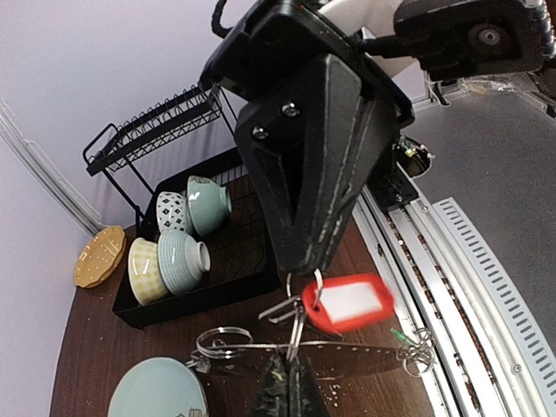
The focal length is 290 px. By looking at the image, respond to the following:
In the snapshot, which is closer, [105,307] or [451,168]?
[451,168]

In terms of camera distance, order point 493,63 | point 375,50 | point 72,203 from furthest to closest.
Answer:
point 72,203 > point 375,50 > point 493,63

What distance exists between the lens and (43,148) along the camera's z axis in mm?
573

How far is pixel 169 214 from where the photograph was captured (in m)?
0.51

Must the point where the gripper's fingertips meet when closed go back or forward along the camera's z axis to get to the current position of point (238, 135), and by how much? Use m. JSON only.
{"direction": "forward", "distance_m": 0.040}

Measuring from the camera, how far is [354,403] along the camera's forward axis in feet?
0.93

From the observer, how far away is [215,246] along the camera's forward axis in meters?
0.54

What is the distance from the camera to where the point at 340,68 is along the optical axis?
0.10m

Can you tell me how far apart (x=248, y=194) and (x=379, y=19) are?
52.7cm

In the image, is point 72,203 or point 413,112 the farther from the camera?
point 72,203

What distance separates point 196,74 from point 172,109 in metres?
0.10

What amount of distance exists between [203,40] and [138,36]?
141 millimetres

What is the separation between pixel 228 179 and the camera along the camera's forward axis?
68.2 cm

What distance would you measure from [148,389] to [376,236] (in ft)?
1.41

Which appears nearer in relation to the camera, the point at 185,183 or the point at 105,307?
the point at 105,307

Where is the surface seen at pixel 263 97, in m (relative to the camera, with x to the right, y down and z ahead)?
(-0.010, -0.053, 0.123)

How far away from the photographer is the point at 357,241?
17.30 inches

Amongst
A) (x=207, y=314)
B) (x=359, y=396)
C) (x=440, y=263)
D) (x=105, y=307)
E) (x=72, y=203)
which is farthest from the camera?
(x=72, y=203)

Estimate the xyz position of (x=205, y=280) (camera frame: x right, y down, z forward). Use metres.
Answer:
(-0.141, 0.110, 0.488)

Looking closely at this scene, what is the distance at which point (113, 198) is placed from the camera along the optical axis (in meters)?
0.72

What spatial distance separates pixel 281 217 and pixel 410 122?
0.09 metres

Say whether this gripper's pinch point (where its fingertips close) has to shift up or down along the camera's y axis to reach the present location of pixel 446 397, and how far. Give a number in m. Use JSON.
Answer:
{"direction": "down", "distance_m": 0.148}

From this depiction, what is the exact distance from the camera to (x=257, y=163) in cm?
12.3

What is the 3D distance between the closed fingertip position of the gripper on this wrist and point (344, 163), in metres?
0.07

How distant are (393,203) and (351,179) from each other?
38.2cm

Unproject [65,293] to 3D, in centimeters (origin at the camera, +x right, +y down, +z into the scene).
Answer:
(-56.1, 19.3, 58.2)

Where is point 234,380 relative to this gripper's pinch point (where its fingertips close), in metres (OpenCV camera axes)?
(-0.072, 0.170, 0.257)
